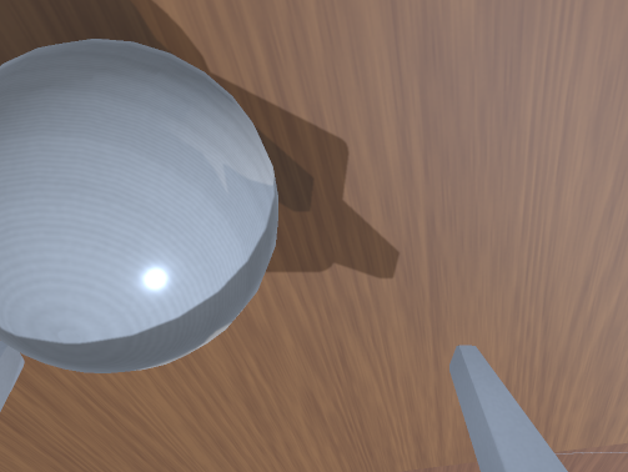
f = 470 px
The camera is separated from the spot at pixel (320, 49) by 8.0 centimetres.
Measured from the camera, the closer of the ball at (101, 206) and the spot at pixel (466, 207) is the ball at (101, 206).
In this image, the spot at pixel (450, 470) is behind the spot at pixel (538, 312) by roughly 6.1 centimetres.
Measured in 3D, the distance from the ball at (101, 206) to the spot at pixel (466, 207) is 7.9 centimetres.
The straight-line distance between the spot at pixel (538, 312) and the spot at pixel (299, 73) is 9.1 centimetres.
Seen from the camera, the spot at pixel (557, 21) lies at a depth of 8.0 centimetres.
